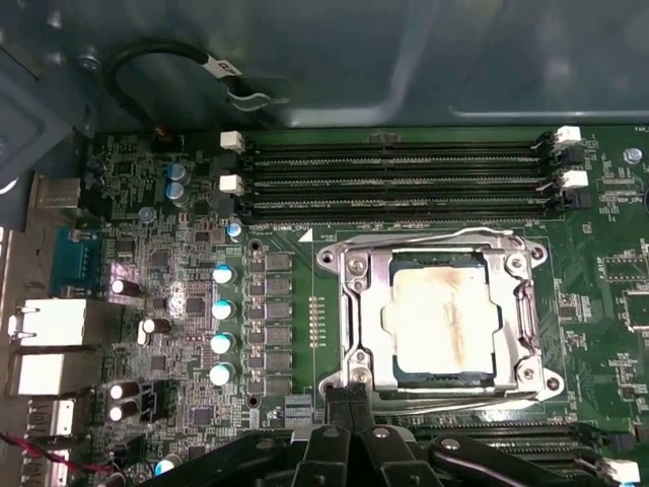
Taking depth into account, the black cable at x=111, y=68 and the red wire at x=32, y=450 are 0.127m apart.
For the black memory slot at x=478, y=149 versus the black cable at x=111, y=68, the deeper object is the black memory slot.
